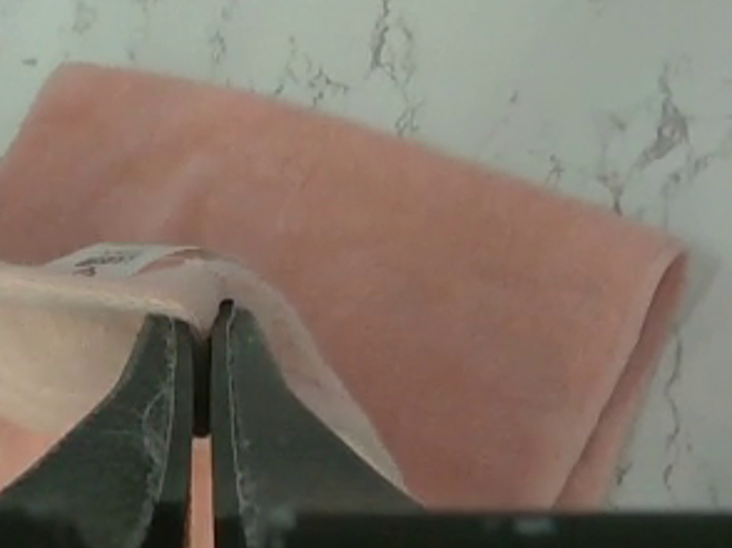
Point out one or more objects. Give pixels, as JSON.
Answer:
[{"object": "small white tag", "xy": [115, 262]}]

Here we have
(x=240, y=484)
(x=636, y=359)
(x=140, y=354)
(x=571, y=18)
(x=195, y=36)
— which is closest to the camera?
(x=240, y=484)

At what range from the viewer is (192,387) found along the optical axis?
112 mm

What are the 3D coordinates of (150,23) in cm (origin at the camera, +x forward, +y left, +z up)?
(56.3, 12.8, 15.0)

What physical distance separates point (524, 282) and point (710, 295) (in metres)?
0.07

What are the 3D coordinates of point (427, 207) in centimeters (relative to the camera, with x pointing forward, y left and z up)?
(46.0, -2.7, 3.1)

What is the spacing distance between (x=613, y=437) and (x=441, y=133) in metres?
0.16

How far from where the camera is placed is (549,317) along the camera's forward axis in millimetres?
424

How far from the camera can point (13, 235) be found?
529 mm

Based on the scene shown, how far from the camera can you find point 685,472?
0.39 m

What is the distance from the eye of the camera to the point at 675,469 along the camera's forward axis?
388 millimetres

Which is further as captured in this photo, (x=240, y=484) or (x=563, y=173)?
(x=563, y=173)

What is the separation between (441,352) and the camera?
0.43 m

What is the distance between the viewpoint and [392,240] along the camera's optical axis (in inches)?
18.07

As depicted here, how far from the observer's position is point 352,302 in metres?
0.45

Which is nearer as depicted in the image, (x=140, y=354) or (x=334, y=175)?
(x=140, y=354)

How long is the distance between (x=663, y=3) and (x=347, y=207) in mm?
175

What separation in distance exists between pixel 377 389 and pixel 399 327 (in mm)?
29
